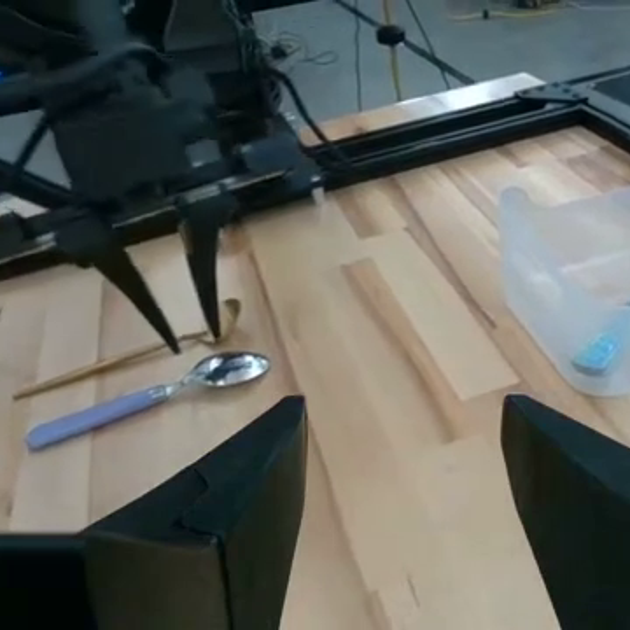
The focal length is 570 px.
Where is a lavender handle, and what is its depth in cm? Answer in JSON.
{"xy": [139, 398], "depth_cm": 38.2}
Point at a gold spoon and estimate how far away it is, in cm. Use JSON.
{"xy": [111, 361], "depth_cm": 42.0}
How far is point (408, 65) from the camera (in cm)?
328.1
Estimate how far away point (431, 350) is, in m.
0.392
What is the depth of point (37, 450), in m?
0.366
